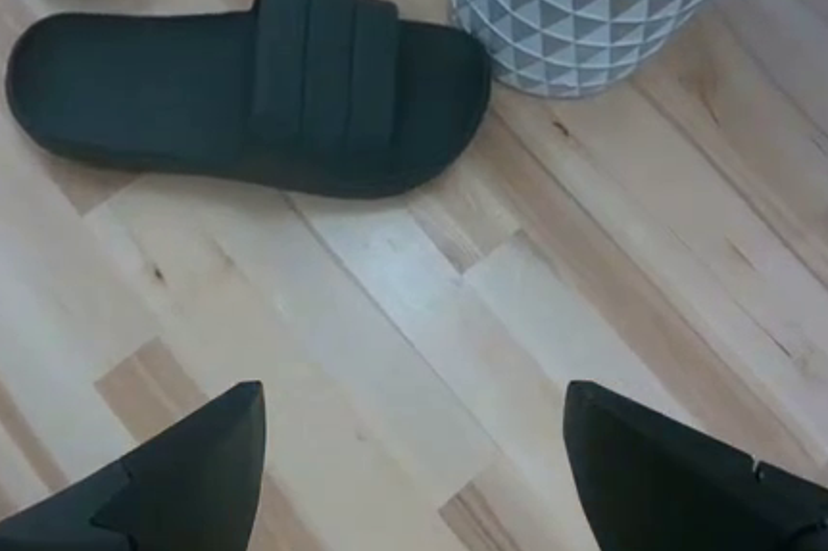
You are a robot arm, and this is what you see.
If you guide a person facing the camera toward the white patterned pot at column 571, row 12 by clock directions, with 12 straight ahead, is it closer to 3 o'clock or 9 o'clock? 9 o'clock.
Suppose the picture is rotated 270 degrees counterclockwise. Is the white patterned pot at column 571, row 12 then in the bottom or top half? Bottom.
